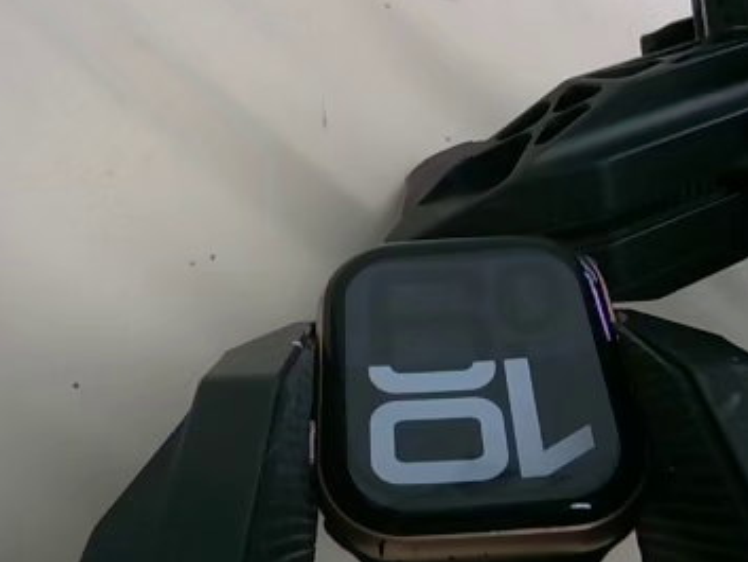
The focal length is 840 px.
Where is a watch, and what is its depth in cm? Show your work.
Location: (477, 442)
Endpoints: (321, 504), (634, 504)
Apparent span = 634 - 321 = 313 px
Physical span ~ 3.0 cm
Distance = focal length * physical span / apparent span = 840 * 3.0 / 313 = 8.1 cm
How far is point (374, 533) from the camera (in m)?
0.079
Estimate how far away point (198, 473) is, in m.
0.067
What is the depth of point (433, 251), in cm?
10.3
